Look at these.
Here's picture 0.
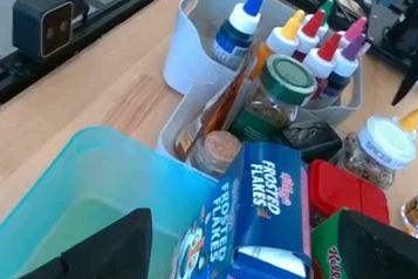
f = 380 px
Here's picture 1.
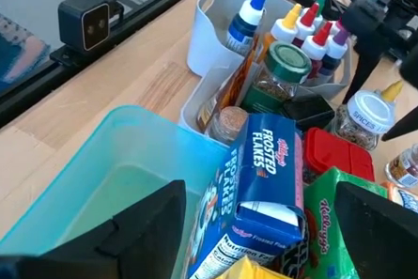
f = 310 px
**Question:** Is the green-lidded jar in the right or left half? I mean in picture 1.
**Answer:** right

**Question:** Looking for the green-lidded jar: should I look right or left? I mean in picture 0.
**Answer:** right

